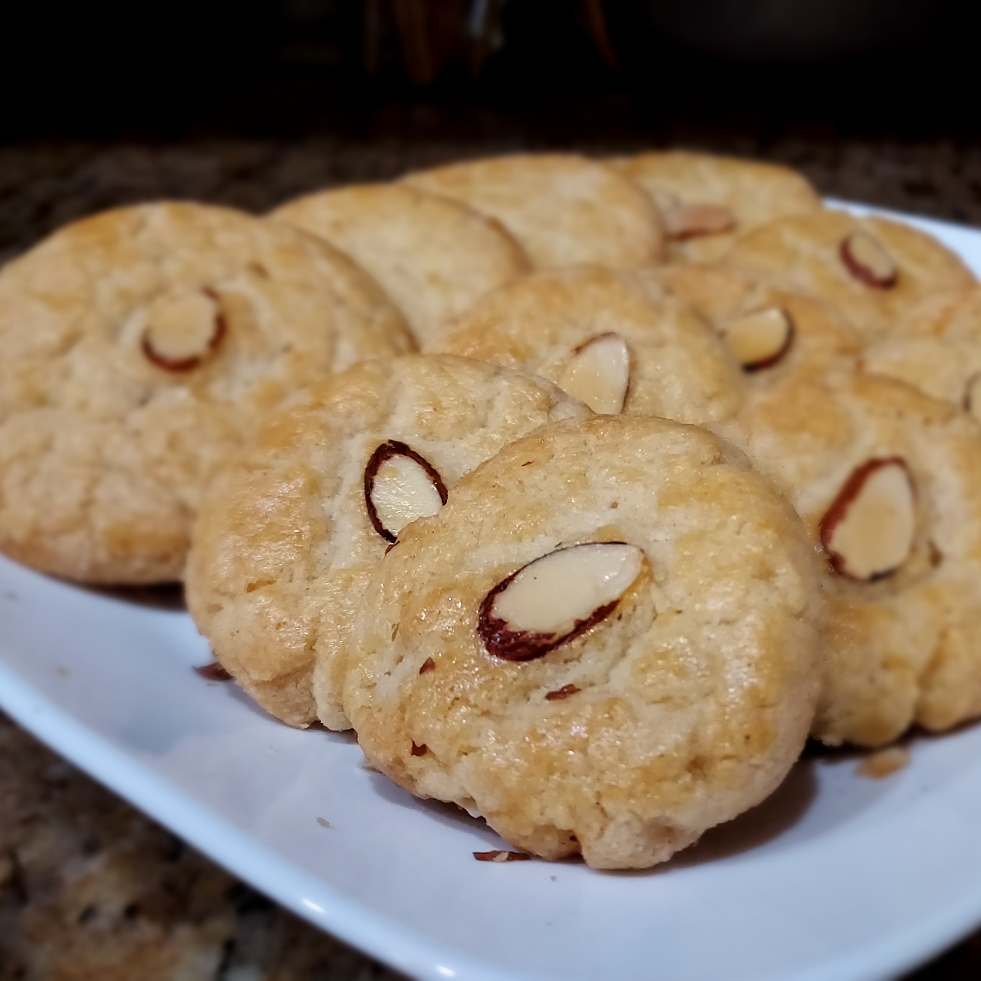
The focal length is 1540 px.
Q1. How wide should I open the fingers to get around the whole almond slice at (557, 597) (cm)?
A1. 1.1 cm

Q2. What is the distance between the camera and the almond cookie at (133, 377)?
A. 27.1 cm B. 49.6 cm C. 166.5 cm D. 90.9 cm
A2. A

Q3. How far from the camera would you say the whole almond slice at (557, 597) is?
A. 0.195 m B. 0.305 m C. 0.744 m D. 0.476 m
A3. A

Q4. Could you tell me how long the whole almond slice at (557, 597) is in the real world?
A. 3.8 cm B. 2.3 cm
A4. B

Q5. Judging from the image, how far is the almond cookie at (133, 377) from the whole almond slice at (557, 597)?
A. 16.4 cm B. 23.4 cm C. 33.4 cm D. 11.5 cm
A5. D

